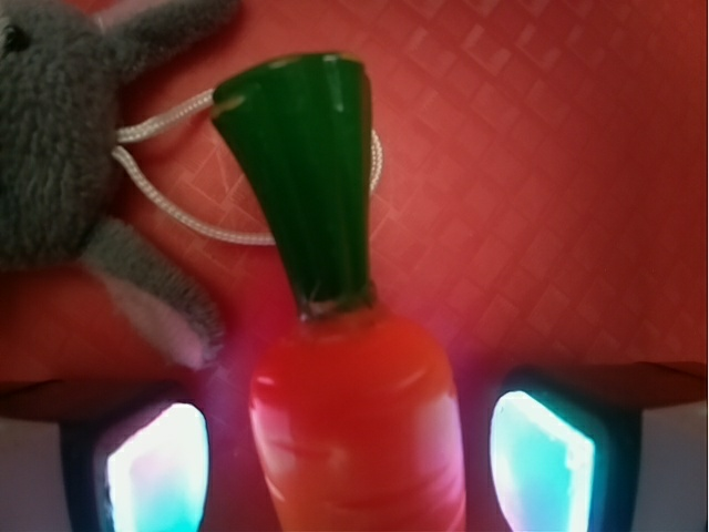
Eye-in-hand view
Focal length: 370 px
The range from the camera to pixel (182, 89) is 3.2 in.
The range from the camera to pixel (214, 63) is 3.2 in.
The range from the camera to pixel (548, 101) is 3.6 in.
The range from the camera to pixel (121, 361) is 3.4 in.
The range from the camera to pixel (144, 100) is 3.2 in.
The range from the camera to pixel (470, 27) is 3.4 in.
